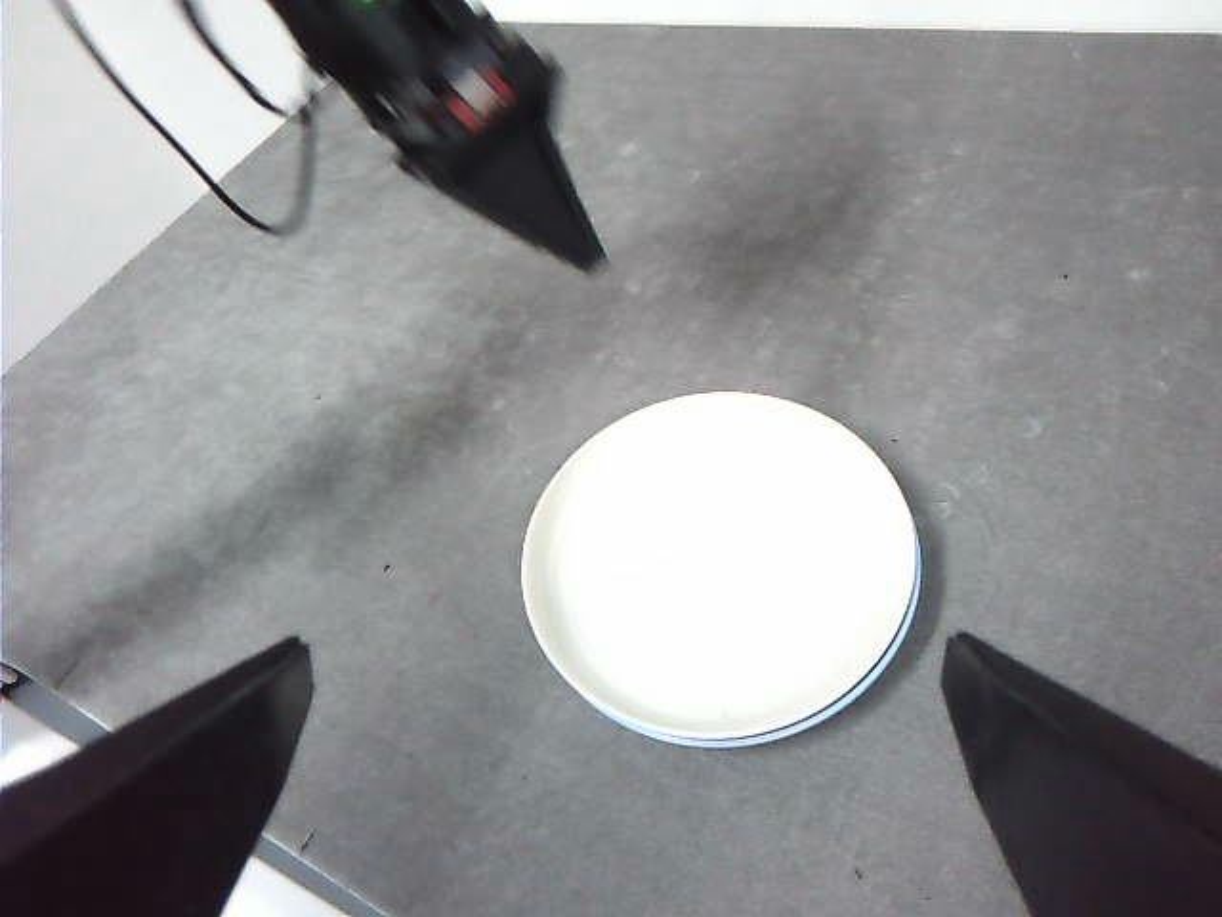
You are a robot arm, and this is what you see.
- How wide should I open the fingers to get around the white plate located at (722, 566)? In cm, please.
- 20 centimeters
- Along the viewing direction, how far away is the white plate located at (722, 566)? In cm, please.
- 47 centimeters
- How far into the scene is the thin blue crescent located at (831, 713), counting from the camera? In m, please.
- 0.39 meters
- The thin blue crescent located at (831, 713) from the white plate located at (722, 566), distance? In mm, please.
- 105 millimeters
